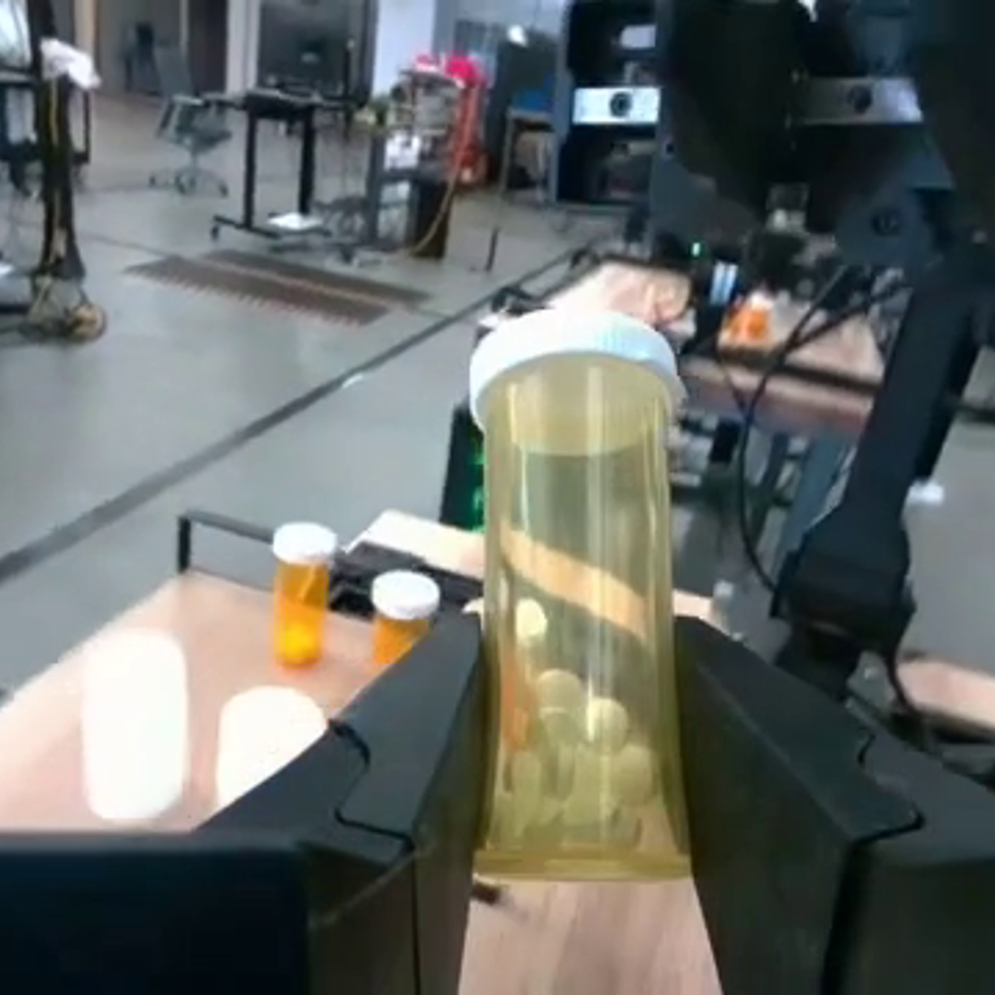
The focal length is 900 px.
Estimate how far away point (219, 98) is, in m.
5.31
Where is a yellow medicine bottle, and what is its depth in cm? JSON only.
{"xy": [308, 543], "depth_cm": 39.4}
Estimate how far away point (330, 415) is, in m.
3.34
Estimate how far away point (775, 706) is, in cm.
8.0
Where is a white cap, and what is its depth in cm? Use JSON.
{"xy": [404, 592], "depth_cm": 36.7}
